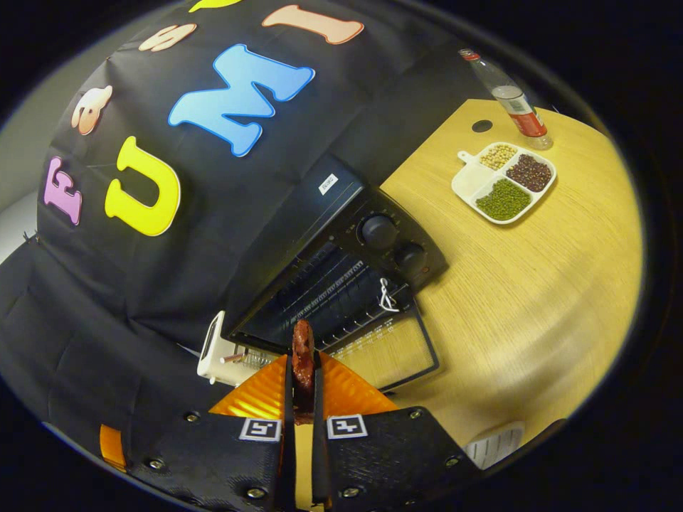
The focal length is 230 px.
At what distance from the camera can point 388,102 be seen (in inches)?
17.05

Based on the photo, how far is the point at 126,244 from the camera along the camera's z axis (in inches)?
20.75

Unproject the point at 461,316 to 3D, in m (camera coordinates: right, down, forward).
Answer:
(0.151, 0.080, 0.244)

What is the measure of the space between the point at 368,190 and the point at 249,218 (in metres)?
0.459

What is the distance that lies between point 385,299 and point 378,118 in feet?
1.549

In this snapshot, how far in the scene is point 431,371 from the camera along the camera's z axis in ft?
0.695

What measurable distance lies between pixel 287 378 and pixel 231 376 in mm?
475

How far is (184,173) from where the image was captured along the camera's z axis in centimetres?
46.9

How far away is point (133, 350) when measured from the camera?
25.97 inches

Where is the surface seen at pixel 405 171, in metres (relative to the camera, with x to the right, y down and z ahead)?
(0.165, -0.232, 0.507)

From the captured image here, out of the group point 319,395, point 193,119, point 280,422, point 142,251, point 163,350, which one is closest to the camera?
point 280,422

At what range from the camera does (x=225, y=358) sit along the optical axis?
423 millimetres

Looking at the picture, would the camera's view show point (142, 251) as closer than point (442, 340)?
No

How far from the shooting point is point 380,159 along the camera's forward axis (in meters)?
0.521

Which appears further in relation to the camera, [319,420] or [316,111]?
[316,111]

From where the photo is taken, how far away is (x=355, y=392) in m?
0.091

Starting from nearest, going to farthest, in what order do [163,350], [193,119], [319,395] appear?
1. [319,395]
2. [193,119]
3. [163,350]

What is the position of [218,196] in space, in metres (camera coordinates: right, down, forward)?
(-0.323, -0.185, 0.525)

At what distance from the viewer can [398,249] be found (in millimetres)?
263

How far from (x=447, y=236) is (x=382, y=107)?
1.287ft

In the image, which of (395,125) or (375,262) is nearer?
(375,262)

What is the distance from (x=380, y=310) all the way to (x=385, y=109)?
1.678 feet

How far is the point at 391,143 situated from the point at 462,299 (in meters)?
0.447
